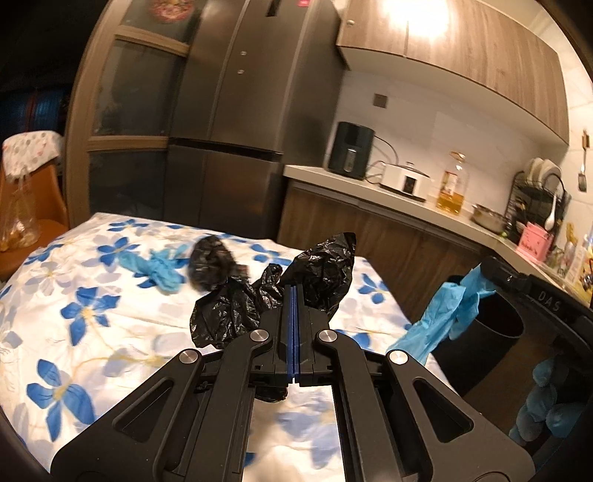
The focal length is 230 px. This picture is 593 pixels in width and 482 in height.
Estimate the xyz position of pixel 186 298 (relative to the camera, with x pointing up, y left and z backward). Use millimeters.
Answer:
(-87, 151, -283)

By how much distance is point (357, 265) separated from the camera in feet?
1.81

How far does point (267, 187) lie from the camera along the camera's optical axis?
0.89 metres

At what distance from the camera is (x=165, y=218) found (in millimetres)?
1207

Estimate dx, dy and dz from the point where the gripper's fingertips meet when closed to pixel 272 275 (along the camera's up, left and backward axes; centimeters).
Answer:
(1.0, 1.3, -1.4)

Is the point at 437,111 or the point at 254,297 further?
the point at 437,111

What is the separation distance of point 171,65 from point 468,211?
2.01 metres

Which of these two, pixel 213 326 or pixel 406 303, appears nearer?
pixel 213 326

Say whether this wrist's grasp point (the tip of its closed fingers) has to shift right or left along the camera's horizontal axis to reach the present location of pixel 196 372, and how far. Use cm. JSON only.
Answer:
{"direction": "left", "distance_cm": 3.1}

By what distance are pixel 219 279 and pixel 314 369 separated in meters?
0.27

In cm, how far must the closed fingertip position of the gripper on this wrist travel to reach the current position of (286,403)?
14.1

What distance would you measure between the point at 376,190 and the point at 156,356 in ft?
2.80

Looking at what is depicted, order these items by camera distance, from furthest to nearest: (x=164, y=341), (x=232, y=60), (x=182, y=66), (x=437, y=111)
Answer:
(x=437, y=111)
(x=182, y=66)
(x=232, y=60)
(x=164, y=341)

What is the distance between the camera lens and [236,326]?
0.12 m

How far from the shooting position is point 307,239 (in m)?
1.01

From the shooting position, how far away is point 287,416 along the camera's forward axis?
0.546 feet

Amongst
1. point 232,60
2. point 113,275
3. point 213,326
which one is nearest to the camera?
point 213,326

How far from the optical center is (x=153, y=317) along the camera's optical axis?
0.754ft

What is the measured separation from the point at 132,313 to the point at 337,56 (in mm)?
1447

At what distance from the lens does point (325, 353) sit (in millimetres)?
75

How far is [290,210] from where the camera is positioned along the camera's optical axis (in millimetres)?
1011

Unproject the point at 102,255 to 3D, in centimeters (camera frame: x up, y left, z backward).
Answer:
(-3.4, 34.0, -29.3)

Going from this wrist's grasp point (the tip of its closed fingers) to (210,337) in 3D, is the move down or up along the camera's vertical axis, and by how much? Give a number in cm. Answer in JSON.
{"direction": "down", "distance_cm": 2.7}

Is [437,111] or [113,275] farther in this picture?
[437,111]

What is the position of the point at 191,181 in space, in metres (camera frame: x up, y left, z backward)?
(0.275, 0.520, -1.037)

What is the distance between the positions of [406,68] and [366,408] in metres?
1.43

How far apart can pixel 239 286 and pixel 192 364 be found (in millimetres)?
77
